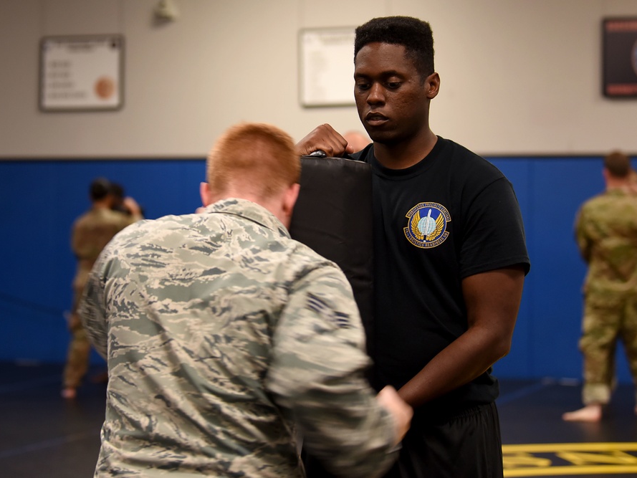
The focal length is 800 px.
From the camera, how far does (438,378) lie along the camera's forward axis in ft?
5.91

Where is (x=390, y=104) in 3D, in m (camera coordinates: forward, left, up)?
(1.93, -0.18, 0.32)

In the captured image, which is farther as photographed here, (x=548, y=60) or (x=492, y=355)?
(x=548, y=60)

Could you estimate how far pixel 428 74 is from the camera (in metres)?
2.00

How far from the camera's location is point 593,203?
6.25 m

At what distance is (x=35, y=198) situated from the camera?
30.5 feet

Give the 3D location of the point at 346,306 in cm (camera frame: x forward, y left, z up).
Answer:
(141, -5, -12)

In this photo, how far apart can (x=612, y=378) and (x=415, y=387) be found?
16.7 feet

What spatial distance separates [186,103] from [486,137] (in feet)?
11.1

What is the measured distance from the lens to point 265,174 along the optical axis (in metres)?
1.57

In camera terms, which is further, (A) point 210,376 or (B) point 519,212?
(B) point 519,212

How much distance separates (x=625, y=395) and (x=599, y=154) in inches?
99.8

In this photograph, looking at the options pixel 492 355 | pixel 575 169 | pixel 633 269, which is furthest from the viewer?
pixel 575 169

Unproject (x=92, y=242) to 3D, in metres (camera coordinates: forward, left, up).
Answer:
(7.21, 2.05, -0.03)

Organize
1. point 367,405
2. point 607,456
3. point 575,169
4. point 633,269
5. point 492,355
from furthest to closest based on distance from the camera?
point 575,169 → point 633,269 → point 607,456 → point 492,355 → point 367,405

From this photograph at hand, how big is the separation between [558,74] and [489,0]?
1.08 m

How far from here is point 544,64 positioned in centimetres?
844

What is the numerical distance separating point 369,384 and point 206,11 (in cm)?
780

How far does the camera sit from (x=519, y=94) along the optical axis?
27.8 ft

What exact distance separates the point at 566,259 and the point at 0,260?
644 cm

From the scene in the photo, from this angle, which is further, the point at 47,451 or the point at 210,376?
the point at 47,451

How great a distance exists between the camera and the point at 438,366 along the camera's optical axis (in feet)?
5.94

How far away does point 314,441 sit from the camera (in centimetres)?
139
